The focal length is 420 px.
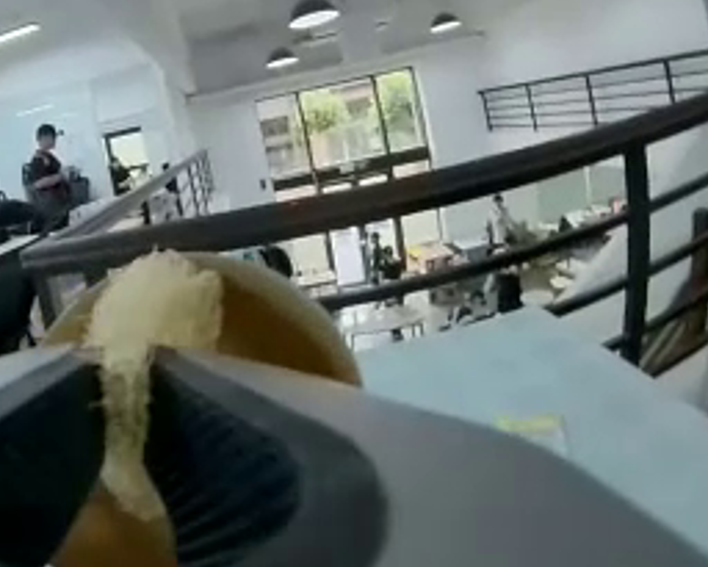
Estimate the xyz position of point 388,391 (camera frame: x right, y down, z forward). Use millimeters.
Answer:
(57, 165, 721)

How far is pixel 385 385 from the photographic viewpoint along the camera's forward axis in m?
0.735

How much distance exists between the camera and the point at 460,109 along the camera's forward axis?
21.494ft

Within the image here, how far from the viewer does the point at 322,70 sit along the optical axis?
595.0 cm

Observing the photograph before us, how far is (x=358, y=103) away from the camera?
6238 millimetres

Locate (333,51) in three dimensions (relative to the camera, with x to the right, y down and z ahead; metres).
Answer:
(-0.070, -3.390, 5.911)

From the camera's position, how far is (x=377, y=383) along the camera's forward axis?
746mm

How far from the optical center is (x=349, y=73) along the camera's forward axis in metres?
6.091

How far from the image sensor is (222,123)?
5.782m

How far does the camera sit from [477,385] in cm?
71.2
